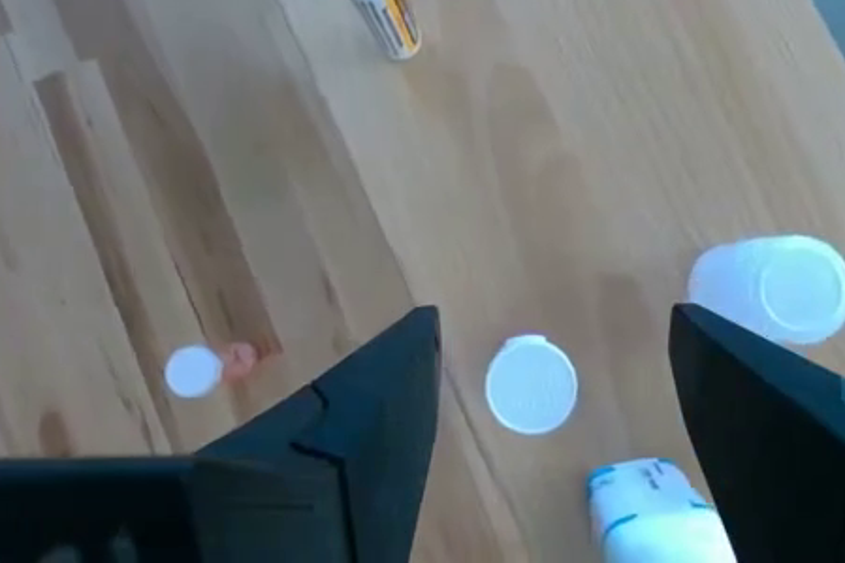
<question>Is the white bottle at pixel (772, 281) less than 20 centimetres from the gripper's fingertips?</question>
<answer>yes</answer>
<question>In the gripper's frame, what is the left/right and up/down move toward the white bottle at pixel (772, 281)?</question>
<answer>6.6 centimetres right / 2.2 centimetres down</answer>
